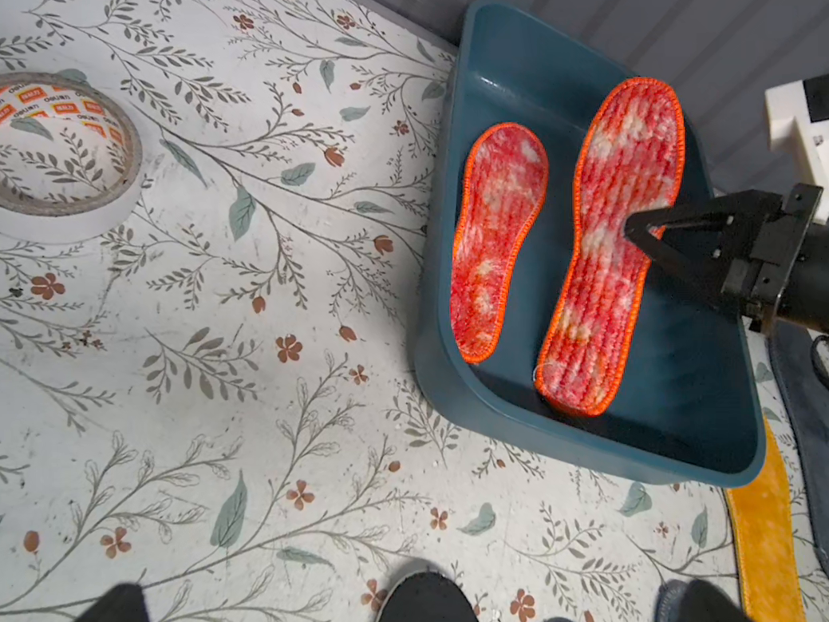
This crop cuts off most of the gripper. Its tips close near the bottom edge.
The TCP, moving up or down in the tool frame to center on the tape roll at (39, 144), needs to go 0.03 m up.
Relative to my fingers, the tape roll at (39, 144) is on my left.
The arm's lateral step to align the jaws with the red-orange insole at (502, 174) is 0.08 m to the right.
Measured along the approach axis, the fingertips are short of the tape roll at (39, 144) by 0.25 m.
